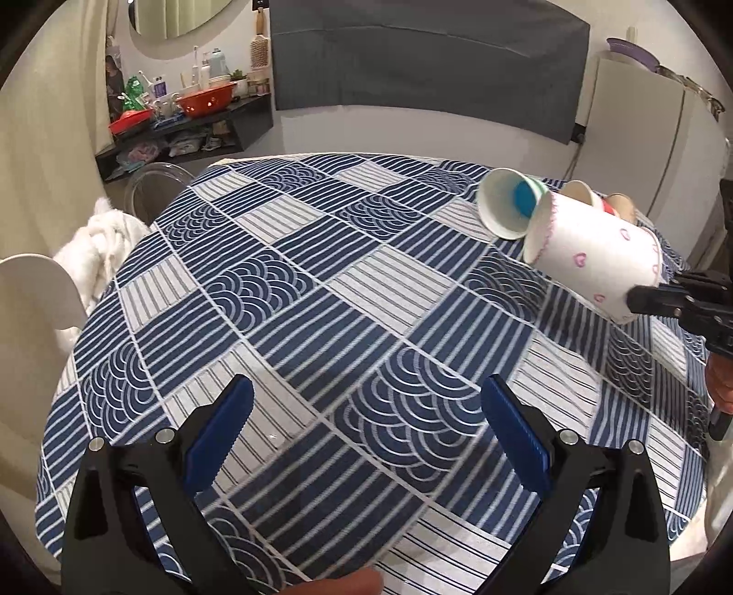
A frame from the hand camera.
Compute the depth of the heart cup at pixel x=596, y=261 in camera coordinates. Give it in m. 0.126
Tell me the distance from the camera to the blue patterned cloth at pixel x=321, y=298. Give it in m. 0.202
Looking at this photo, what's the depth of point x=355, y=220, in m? 0.274
